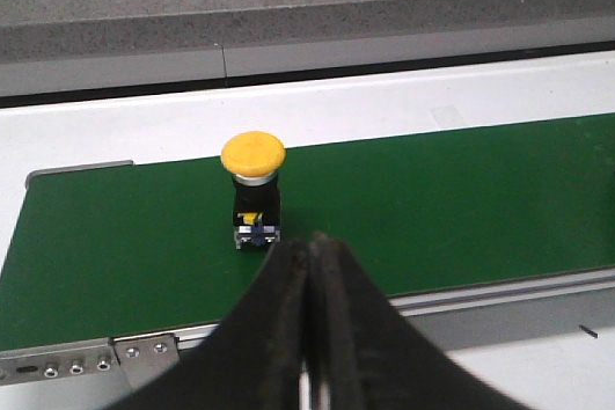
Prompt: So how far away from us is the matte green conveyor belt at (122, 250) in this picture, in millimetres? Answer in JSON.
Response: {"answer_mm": 375}

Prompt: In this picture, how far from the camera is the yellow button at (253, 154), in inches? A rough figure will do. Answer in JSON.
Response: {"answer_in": 14}

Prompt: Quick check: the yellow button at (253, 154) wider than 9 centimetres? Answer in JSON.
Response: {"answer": false}

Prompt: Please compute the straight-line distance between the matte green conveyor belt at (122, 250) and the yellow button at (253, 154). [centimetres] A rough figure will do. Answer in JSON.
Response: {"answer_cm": 11}

